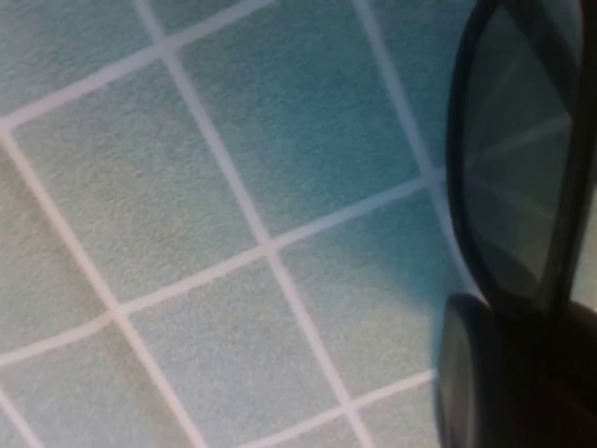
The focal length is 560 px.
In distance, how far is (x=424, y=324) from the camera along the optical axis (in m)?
0.144

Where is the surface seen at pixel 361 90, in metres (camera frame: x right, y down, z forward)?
(0.015, -0.033, 0.128)

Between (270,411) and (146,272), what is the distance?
0.050m

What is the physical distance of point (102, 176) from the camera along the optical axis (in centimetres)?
13.3

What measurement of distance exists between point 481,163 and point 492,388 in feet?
0.222

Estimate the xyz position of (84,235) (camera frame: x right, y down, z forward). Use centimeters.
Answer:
(-5.1, 0.0, 13.7)

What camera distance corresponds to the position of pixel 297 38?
12.5 centimetres

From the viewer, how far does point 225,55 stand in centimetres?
12.6

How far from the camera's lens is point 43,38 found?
0.408 feet

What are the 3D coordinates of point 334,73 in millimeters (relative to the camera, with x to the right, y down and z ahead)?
(8, -37, 127)

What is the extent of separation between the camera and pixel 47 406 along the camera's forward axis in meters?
0.151

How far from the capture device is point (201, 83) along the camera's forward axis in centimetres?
12.7

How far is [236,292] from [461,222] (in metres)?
0.057

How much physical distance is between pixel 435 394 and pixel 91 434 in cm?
9.2

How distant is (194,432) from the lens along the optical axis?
153 mm

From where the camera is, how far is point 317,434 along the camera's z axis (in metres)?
0.154

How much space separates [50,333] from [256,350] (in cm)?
5.2
